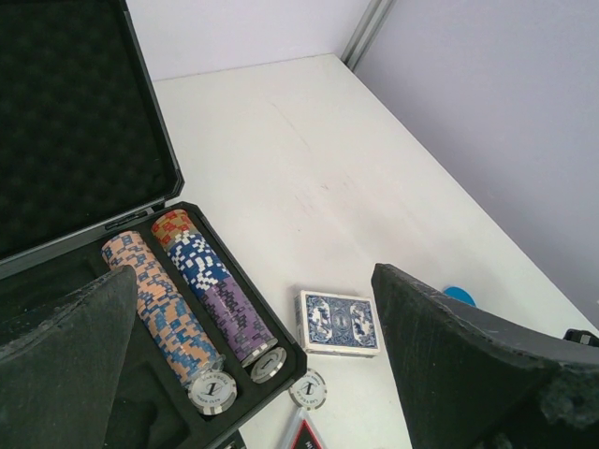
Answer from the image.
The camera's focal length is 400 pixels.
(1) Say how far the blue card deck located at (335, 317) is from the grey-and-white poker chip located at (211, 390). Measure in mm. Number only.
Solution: 168
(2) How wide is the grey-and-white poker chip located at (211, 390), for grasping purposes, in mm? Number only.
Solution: 38
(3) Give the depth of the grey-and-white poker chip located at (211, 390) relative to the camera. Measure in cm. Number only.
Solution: 33.1
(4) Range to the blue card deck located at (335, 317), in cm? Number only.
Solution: 44.0
